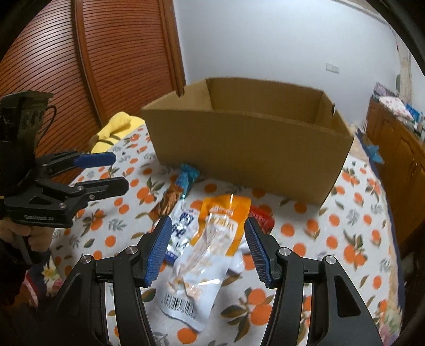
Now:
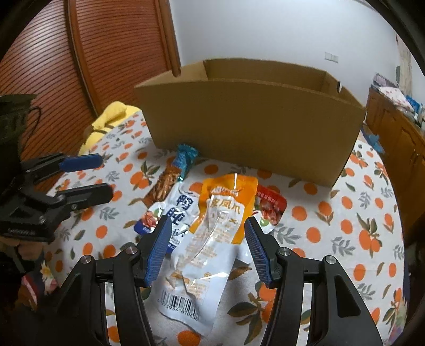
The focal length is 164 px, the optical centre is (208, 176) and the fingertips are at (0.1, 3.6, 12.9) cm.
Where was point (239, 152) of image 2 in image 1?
[236, 173]
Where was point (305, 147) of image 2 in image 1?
[295, 171]
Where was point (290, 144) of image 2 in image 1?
[281, 169]
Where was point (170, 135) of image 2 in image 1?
[173, 153]
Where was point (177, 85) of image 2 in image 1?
[181, 113]
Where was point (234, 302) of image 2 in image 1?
[226, 305]
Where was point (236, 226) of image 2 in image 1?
[230, 242]
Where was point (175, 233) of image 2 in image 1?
[177, 245]
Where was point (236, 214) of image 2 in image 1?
[230, 231]
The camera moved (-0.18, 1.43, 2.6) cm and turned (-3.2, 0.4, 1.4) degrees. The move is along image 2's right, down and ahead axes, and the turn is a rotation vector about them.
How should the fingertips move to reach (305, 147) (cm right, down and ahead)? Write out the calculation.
Match in image 1: (295, 171)
Lens distortion: too large to triangulate
Estimated depth ≈ 16.1 cm
Right of the camera ≈ 11.1 cm
Down from the camera ≈ -3.3 cm
Offset = (right, down, depth) - fingertips = (11.1, -3.3, 16.1) - (0.1, 3.6, 12.9) = (11.0, -6.9, 3.2) cm
If I closed now, would that point be between the fingertips? no
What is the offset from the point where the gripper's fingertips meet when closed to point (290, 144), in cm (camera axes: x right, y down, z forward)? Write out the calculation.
Match in image 1: (281, 169)
Lens distortion: too large to triangulate
Estimated depth ≈ 16.9 cm
Right of the camera ≈ 9.4 cm
Down from the camera ≈ -3.6 cm
Offset = (right, down, depth) - fingertips = (9.4, -3.6, 16.9) - (0.1, 3.6, 12.9) = (9.3, -7.2, 4.0) cm
If I closed now, would that point be between the fingertips? no
